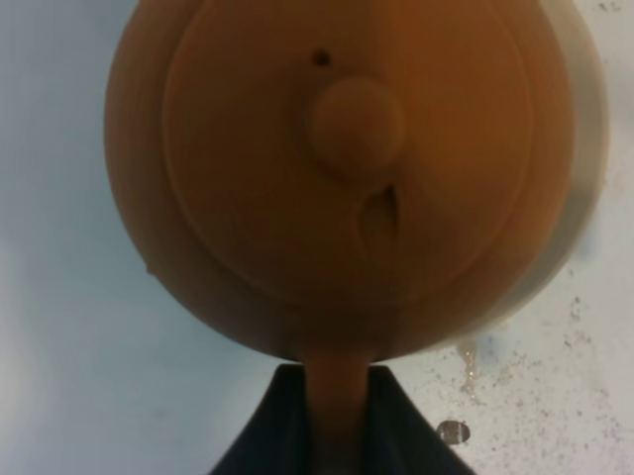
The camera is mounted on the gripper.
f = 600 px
The image puts the teapot near (x=337, y=178) at a depth of 9.3 cm.
As far as I can tell, the disc near (x=591, y=189) is 15.3 cm from the camera.
The camera is separated from point (x=75, y=450) by 17.3 cm.
Point (x=260, y=381) sits 16.7 cm from the camera.
From the teapot near (x=337, y=178) to the disc near (x=591, y=189) it is 8.9 cm.
